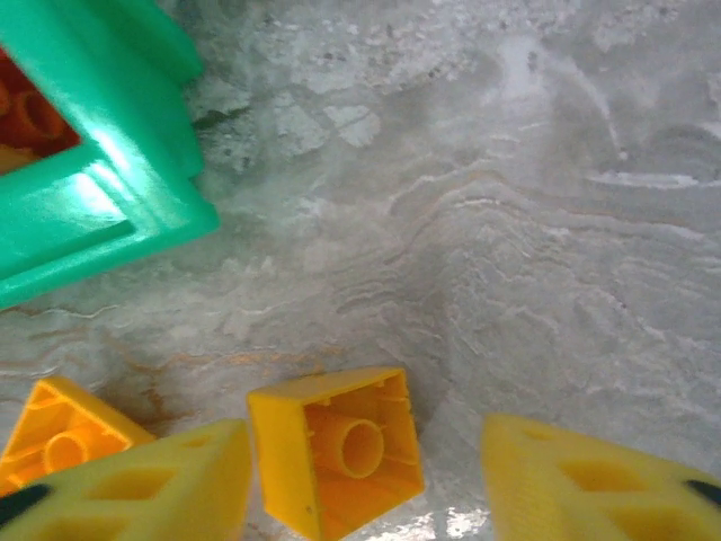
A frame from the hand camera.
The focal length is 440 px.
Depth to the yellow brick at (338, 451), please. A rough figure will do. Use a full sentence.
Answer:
In this image, the depth of the yellow brick at (338, 451) is roughly 98 mm.
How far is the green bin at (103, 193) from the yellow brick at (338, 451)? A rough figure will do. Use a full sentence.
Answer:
The distance of the green bin at (103, 193) from the yellow brick at (338, 451) is about 75 mm.
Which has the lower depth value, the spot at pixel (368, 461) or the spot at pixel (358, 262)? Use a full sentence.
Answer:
From the camera's viewpoint, the closer of the spot at pixel (368, 461) and the spot at pixel (358, 262) is the spot at pixel (368, 461).
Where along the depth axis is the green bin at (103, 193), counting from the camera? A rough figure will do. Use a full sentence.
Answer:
The distance between the lens and the green bin at (103, 193) is 92 mm.
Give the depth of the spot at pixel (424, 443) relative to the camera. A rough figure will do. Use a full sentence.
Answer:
The estimated depth of the spot at pixel (424, 443) from the camera is 119 mm.
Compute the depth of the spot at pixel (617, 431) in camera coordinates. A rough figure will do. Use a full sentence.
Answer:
Along the camera's viewing axis, the spot at pixel (617, 431) is 111 mm out.
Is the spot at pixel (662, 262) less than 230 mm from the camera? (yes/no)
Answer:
Yes
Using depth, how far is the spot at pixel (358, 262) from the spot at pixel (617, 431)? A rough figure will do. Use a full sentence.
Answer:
The spot at pixel (617, 431) lies at a distance from the spot at pixel (358, 262) of about 80 mm.
